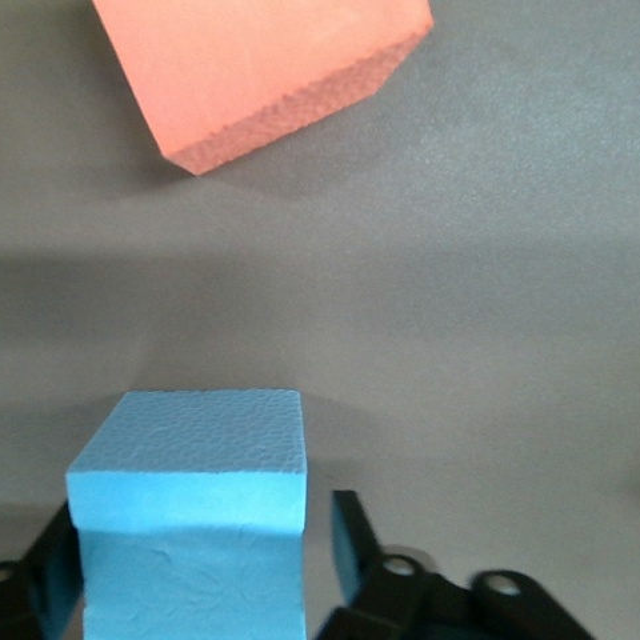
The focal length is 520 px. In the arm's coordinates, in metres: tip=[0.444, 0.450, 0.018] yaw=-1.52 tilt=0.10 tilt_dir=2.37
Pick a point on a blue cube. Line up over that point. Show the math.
Blue cube: pixel (187, 512)
Spot straight below the gripper: (213, 509)
Offset right in the image ~ 0.000 m
Offset up in the image ~ 0.023 m
Image right, in the arm's axes = (cos(yaw), sin(yaw)) = (cos(-1.52), sin(-1.52)) = (0.051, -0.999)
Image up, in the arm's axes = (-sin(yaw), cos(yaw)) = (0.999, 0.051)
Move = offset right * image right + offset up * image up = 0.000 * (0.051, -0.999) + 0.023 * (0.999, 0.051) = (0.023, 0.001) m
New position = tip + move = (0.444, 0.450) + (0.023, 0.001) = (0.467, 0.451) m
Distance to move = sqrt(0.023**2 + 0.001**2) = 0.023 m
Lined up to begin with (within 0.02 m)? 0.023 >= 0.02, so no
